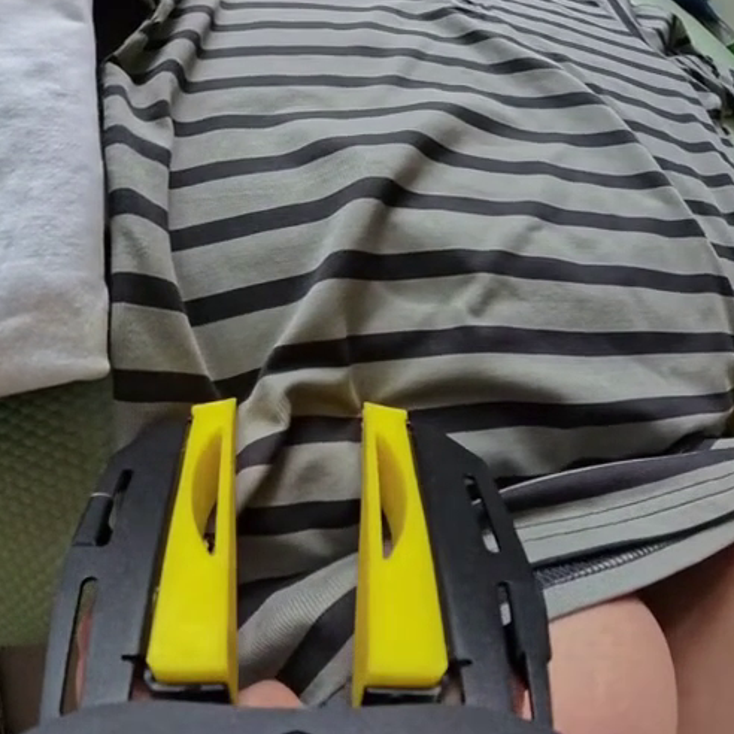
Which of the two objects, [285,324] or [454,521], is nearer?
[454,521]

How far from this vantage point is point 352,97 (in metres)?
0.21

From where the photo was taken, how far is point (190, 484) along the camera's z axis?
0.09 meters

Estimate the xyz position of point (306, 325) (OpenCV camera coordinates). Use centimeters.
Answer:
(-2.0, -1.4, 14.2)

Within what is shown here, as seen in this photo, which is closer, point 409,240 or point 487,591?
point 487,591

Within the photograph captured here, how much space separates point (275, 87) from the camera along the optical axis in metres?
0.20

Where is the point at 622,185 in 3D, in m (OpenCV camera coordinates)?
(0.158, -0.114, 0.225)

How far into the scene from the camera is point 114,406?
0.12 metres

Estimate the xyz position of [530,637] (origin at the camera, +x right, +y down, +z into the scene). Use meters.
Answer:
(0.033, 0.050, 0.066)

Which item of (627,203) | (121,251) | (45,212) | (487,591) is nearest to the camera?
(487,591)

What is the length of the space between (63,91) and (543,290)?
0.20 meters

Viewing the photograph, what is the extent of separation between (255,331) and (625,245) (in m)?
0.20

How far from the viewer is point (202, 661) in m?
0.05

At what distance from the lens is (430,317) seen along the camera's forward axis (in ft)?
0.52

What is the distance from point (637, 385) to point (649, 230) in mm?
109

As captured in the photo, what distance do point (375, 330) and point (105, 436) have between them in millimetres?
103

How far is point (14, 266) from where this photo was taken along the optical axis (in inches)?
3.69

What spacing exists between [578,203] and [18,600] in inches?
12.97

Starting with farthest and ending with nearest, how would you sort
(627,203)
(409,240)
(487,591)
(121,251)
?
(627,203) → (409,240) → (121,251) → (487,591)

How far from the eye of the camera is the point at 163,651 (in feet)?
0.17

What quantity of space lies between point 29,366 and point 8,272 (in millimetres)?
29

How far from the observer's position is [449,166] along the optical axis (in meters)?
0.19

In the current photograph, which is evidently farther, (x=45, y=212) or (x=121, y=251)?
(x=121, y=251)
